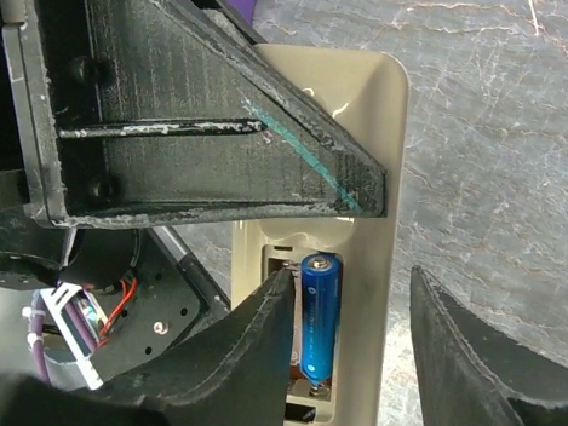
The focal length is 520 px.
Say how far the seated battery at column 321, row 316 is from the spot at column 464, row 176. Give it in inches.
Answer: My estimate is 9.0 inches.
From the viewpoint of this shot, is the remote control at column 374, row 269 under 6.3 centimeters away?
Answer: No
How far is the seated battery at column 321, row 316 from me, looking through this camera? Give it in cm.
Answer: The depth is 14.8 centimeters.
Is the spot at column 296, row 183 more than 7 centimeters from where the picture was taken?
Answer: Yes
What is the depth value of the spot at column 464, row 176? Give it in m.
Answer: 0.340 meters.
